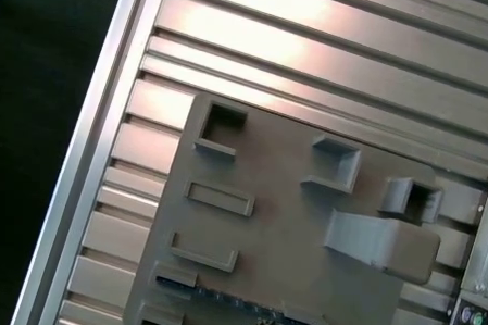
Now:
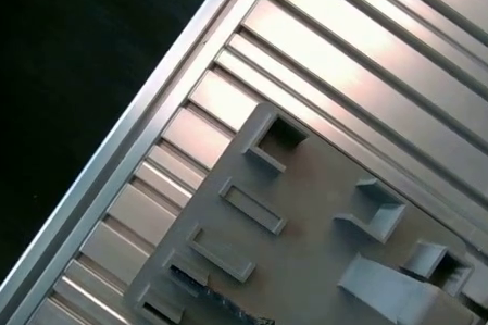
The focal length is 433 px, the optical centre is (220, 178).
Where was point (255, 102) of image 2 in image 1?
[192, 96]
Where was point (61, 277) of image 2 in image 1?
[59, 320]
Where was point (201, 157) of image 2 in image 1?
[156, 164]
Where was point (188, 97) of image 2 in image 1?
[126, 111]
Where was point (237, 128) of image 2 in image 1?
[182, 126]
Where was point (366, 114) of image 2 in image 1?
[302, 75]
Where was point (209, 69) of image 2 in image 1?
[138, 78]
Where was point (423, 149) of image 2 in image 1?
[366, 91]
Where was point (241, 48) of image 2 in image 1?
[163, 48]
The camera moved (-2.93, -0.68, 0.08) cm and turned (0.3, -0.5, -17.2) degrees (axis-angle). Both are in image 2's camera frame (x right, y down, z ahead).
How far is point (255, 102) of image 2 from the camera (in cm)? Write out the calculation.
In image 1: (192, 96)
Lens distortion: small
With the camera's turn undone = (192, 96) rotated by (-0.3, 0.5, 17.2) degrees = (221, 94)
Disparity in x = 221 - 255 = -34 px
Pixels from centre = 221 - 220 = 1 px
Depth = (focal length · move right - pixels from centre · move ahead) / disparity = (433 · (-2.93) - 1 · 0.08) / (-34) = (-1268.69 - 0.08) / (-34) = -1268.77 / (-34) = 37.3 cm
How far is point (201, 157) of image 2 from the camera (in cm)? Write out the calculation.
In image 1: (156, 164)
Lens distortion: small
With the camera's turn undone = (156, 164) rotated by (-0.3, 0.5, 17.2) degrees = (166, 149)
Disparity in x = 166 - 201 = -35 px
Pixels from centre = 166 - 220 = -54 px
Depth = (focal length · move right - pixels from centre · move ahead) / disparity = (433 · (-2.93) - (-54) · 0.08) / (-35) = (-1268.69 - (-4.32)) / (-35) = -1264.37 / (-35) = 36.1 cm
